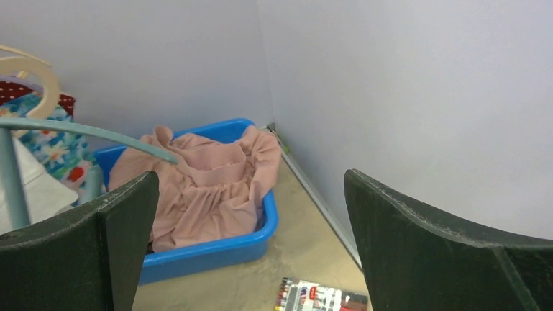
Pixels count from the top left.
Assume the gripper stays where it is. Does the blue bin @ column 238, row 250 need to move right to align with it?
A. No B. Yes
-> B.
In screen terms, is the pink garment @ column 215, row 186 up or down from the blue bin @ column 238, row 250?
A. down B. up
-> B.
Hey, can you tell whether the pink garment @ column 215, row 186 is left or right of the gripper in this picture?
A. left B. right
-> A.
